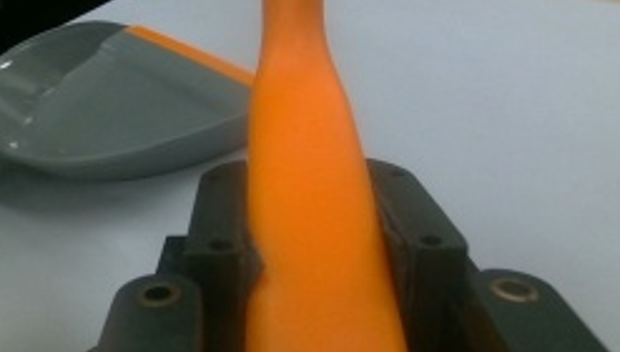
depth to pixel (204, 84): 31.9 centimeters
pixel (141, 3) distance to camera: 43.4 centimeters
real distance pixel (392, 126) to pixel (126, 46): 19.7 centimeters
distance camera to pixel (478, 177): 25.0 centimeters
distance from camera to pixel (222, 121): 25.5 centimeters
